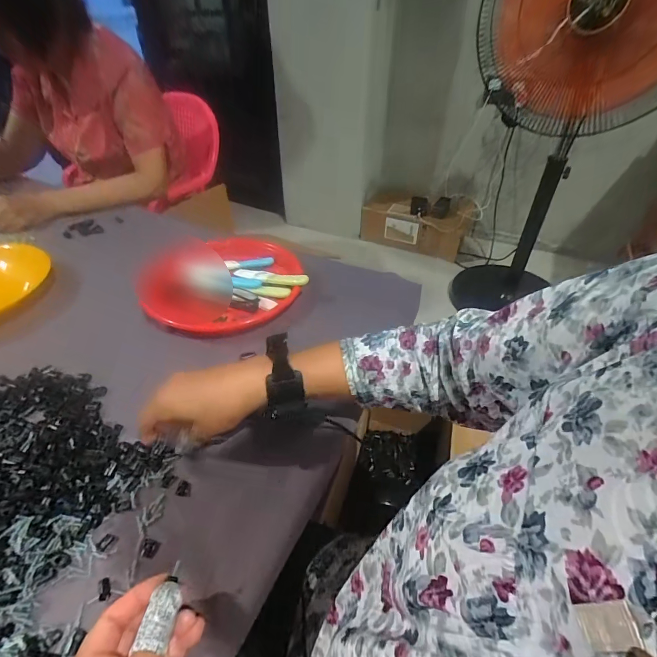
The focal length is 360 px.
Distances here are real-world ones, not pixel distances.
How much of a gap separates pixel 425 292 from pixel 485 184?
65.1cm

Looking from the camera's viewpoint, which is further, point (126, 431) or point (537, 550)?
point (126, 431)

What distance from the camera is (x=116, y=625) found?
0.254m

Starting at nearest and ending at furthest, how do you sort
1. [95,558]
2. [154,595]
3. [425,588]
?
[425,588]
[154,595]
[95,558]

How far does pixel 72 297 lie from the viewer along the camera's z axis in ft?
2.134

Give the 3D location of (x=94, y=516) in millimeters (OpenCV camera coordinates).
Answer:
(-224, 179, 347)

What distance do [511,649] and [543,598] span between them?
2.5 cm

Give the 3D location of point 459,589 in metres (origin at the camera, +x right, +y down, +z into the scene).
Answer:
(0.069, 0.137, 0.191)

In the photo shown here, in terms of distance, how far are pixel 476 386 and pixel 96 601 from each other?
372 mm

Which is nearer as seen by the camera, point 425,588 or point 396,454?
point 425,588

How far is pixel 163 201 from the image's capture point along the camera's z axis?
1014mm

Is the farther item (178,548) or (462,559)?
(178,548)

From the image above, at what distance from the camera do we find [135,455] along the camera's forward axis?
0.392 metres

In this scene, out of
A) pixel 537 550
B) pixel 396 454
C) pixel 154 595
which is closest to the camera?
pixel 537 550

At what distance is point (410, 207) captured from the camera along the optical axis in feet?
6.188

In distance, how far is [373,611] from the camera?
0.875ft

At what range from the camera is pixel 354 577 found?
11.81 inches

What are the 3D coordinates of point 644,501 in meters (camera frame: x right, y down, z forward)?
(0.133, 0.073, 0.153)

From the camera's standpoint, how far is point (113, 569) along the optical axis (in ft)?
1.043

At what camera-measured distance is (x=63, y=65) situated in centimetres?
85.9

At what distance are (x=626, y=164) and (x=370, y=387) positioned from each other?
1982 mm

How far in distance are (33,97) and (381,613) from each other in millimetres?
1335

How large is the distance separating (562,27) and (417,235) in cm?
95.0
